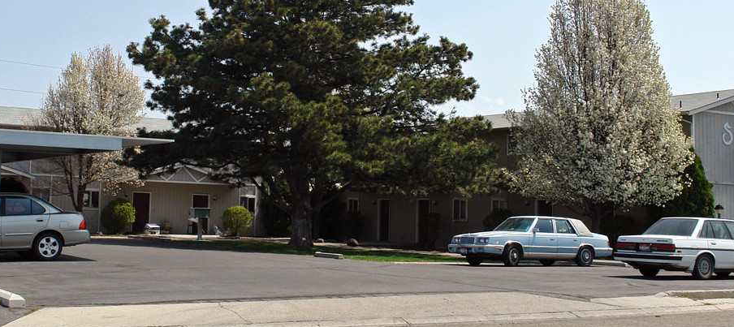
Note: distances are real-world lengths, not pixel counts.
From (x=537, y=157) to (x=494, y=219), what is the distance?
3334 mm

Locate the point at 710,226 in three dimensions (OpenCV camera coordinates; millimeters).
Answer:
(7818, 1438, 18206)

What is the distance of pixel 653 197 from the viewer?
27.4 m

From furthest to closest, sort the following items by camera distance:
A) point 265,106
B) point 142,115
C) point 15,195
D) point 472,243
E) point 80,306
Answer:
point 142,115 > point 265,106 > point 472,243 > point 15,195 > point 80,306

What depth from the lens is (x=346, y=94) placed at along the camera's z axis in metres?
29.1

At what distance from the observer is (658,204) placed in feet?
89.4

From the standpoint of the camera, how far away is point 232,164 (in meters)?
29.8

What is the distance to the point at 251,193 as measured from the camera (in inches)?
1795

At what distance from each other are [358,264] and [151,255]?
5.49m

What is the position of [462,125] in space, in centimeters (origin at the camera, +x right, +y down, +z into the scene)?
(351, -140, 2964)

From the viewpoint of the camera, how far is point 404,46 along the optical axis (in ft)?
98.6

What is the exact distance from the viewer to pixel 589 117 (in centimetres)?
2805

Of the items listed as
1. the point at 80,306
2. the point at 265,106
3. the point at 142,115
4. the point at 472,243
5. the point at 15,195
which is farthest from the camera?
the point at 142,115

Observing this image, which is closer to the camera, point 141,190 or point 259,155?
point 259,155

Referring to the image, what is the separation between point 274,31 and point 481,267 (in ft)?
37.4

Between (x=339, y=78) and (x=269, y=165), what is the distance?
4302 mm

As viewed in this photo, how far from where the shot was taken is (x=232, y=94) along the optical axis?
26.0 metres

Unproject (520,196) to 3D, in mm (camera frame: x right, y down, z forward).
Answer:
(6219, 1349, 32703)

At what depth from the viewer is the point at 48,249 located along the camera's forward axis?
1771 centimetres

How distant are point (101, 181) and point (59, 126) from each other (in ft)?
10.9

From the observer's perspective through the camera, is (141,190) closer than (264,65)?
No

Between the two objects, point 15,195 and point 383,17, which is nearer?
point 15,195

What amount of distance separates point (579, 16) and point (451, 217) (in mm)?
10646
